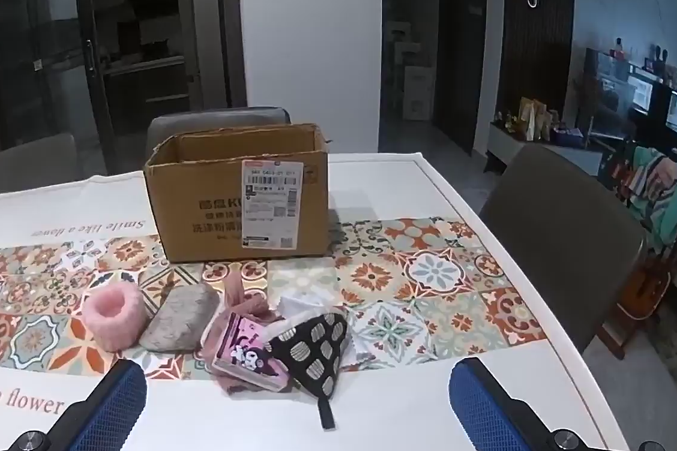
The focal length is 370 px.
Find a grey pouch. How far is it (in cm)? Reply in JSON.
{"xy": [186, 312], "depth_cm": 39.1}
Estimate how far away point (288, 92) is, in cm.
148.9
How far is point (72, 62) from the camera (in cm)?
145.4
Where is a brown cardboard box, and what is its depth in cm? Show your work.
Location: (192, 174)
Edge pixels: (149, 198), (327, 188)
Apparent span = sqrt((327 - 149)^2 + (198 - 188)^2) = 178 px
True span: about 22.8 cm
Depth = focal length * true span / apparent span = 370 * 22.8 / 178 = 47.4 cm
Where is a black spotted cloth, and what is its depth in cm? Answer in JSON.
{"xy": [309, 347], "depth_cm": 31.7}
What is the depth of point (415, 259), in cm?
50.5
